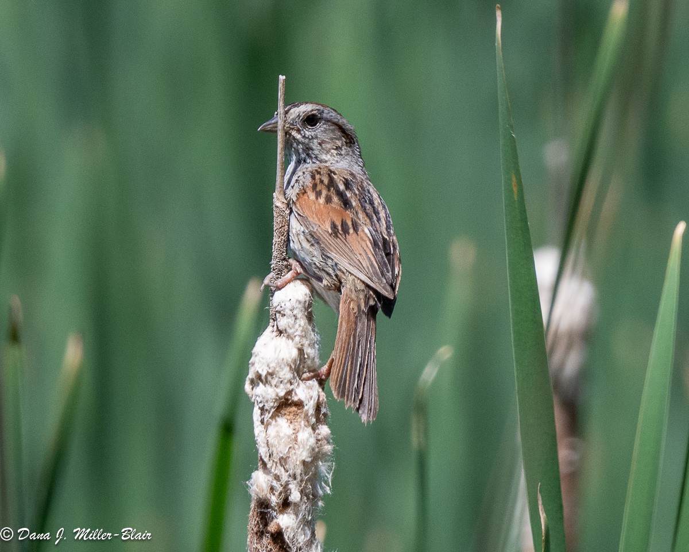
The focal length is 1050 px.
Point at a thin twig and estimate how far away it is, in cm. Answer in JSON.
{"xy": [280, 209], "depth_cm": 36.8}
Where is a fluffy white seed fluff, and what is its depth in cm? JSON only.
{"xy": [565, 321], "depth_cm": 44.5}
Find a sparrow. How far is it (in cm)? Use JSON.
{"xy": [341, 244], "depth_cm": 45.6}
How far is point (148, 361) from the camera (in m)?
0.51
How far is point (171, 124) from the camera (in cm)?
51.9
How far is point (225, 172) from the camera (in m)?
0.50
